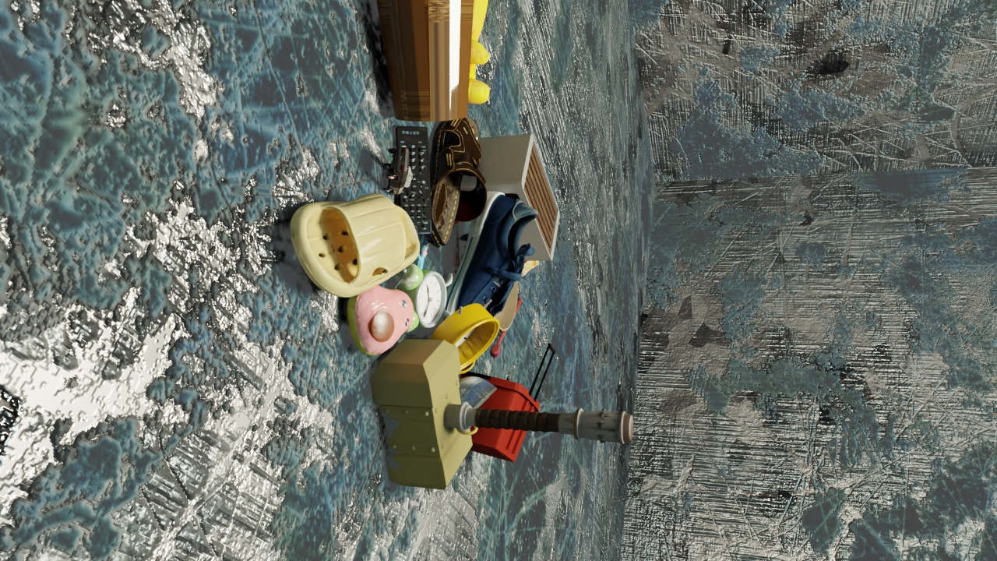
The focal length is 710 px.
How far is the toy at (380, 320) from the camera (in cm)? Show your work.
Opposite edges: (379, 285), (379, 354)
Actual span parallel to the image plane ≈ 8.7 cm
Span in the image = 354 − 285 = 69 px
Distance = focal length × actual span / span in the image = 710 × 8.7 / 69 = 89.5 cm
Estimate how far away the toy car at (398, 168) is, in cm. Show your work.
Opposite edges: (400, 147), (398, 195)
Actual span parallel to the image plane ≈ 6.2 cm
Span in the image = √((400 − 398)² + (195 − 147)²) = 48 px
Distance = focal length × actual span / span in the image = 710 × 6.2 / 48 = 91.7 cm
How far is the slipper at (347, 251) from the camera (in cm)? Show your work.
Opposite edges: (292, 245), (419, 245)
Actual span parallel to the image plane ≈ 15.0 cm
Span in the image = 419 − 292 = 127 px
Distance = focal length × actual span / span in the image = 710 × 15.0 / 127 = 83.9 cm
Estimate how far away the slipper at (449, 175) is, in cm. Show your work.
Opposite edges: (446, 120), (445, 245)
Actual span parallel to the image plane ≈ 19.2 cm
Span in the image = √((446 − 445)² + (245 − 120)²) = 125 px
Distance = focal length × actual span / span in the image = 710 × 19.2 / 125 = 109.1 cm
